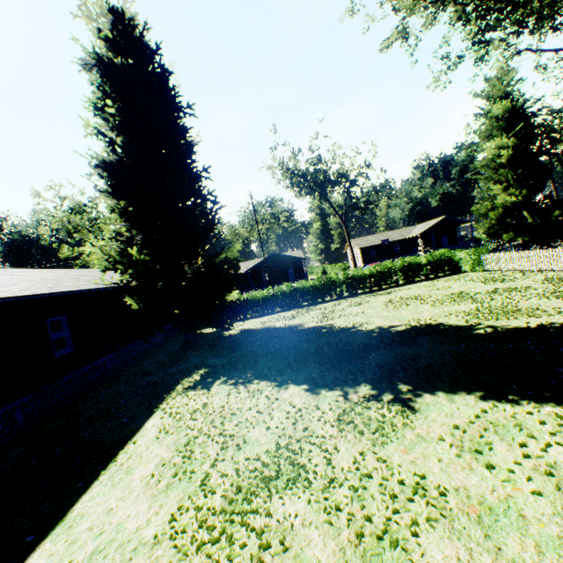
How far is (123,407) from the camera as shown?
9.84 meters

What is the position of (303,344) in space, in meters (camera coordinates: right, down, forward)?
(0.98, 2.87, 12.84)

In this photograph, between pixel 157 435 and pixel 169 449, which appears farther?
pixel 157 435

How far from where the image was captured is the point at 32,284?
11414 mm

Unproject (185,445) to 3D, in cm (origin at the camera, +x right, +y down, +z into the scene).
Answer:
(-223, 381, 653)

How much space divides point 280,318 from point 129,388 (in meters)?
10.9

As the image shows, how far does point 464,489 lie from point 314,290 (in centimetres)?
2114

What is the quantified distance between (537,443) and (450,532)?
2293 mm

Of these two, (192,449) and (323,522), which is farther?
(192,449)

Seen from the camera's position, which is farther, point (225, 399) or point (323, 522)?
point (225, 399)

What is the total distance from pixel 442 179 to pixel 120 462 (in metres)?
79.8

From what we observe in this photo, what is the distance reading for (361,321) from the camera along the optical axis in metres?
14.7

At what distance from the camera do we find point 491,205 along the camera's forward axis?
25609 mm

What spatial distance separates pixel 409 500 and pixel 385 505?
0.35 m

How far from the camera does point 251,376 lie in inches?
399

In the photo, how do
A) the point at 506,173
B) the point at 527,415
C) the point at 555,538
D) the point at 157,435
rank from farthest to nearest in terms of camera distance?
1. the point at 506,173
2. the point at 157,435
3. the point at 527,415
4. the point at 555,538

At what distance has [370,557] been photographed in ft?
10.9

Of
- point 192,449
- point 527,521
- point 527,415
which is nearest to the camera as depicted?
point 527,521

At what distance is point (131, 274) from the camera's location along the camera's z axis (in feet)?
47.8

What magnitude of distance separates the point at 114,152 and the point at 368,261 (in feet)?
166

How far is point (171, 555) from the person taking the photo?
3902 millimetres

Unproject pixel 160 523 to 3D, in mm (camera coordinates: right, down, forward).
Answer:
(-1927, 3861, 4484)

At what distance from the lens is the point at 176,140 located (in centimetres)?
1529
